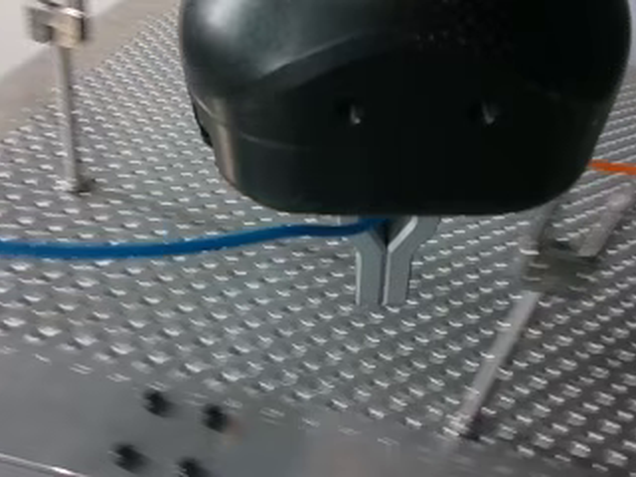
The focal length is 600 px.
Nearer to camera: the clip at pixel column 545, row 267, or the point at column 74, row 163?
Answer: Going with the clip at pixel column 545, row 267.
Nearer to camera: the point at column 545, row 404, or the point at column 621, row 285?
Answer: Going with the point at column 545, row 404.
Nearer to camera: the point at column 34, row 305, or the point at column 86, row 448?
Answer: Going with the point at column 86, row 448.
Nearer to camera: the point at column 165, row 370, or the point at column 14, row 28?
Answer: Going with the point at column 165, row 370.
Tell me how far it is between the clip at pixel column 545, row 267 and the point at column 621, row 285.
Answer: About 23.3 cm.
